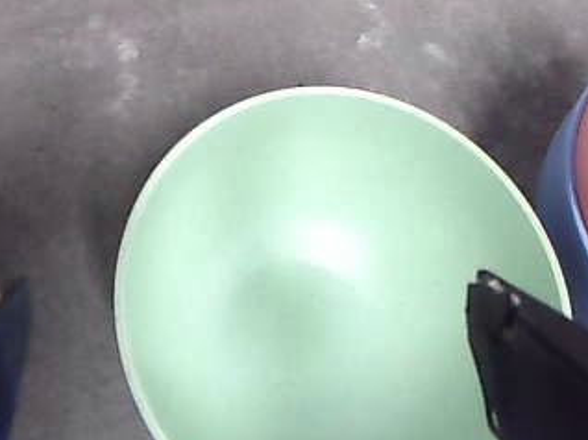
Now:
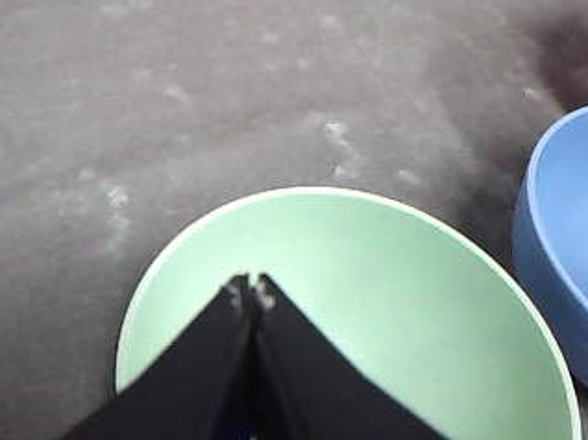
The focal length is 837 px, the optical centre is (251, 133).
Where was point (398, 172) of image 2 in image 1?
[426, 46]
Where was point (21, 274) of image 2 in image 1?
[22, 129]
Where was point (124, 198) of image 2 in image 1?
[134, 53]
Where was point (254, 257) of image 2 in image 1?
[265, 151]
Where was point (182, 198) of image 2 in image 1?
[194, 57]
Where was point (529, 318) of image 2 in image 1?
[540, 253]
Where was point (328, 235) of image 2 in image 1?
[344, 135]
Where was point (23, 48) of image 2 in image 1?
out of view
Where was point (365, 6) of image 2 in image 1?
out of view
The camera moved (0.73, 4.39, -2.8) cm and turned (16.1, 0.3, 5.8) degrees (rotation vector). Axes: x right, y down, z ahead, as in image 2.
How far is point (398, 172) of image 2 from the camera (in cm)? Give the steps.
In image 1: (426, 46)
Lens distortion: small
Corrected for the turn = (426, 46) rotated by (-16.1, -0.3, -5.8) degrees = (425, 265)
Disparity in y = 265 - 172 = 93 px
Pixels from centre = 265 - 133 = 132 px
Depth = (focal length × move down - pixels from centre × move ahead) / disparity = (837 × 4.39 - 132 × (-2.8)) / 93 = (3674.43 - (-369.6)) / 93 = 4044.03 / 93 = 43.5 cm
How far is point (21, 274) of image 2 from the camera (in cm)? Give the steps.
In image 1: (22, 129)
Lens distortion: small
Corrected for the turn = (22, 129) rotated by (-16.1, -0.3, -5.8) degrees = (20, 395)
Disparity in y = 395 - 274 = 121 px
Pixels from centre = 395 - 133 = 262 px
Depth = (focal length × move down - pixels from centre × move ahead) / disparity = (837 × 4.39 - 262 × (-2.8)) / 121 = (3674.43 - (-733.6)) / 121 = 4408.03 / 121 = 36.4 cm
